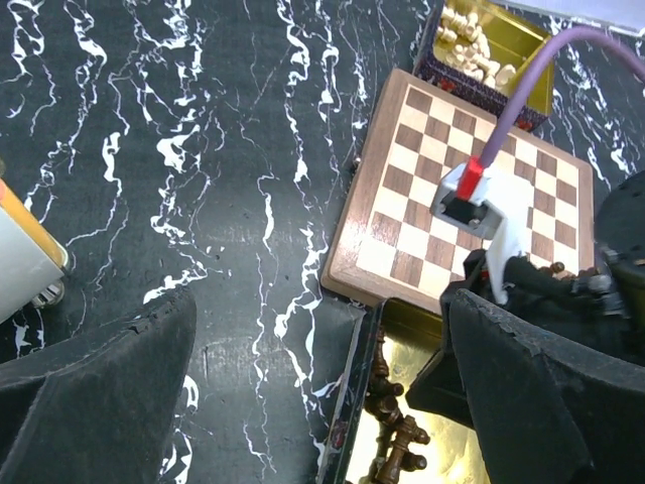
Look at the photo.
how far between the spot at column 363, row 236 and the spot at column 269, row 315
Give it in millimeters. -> roughly 112 millimeters
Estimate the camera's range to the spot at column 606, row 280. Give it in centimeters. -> Its depth is about 22.4 centimeters.
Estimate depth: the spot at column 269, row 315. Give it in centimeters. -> About 37.5 centimeters.
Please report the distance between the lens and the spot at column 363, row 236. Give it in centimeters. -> Its depth is about 40.6 centimeters.
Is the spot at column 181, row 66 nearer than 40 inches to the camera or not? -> Yes.
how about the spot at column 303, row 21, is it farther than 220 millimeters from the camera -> Yes.
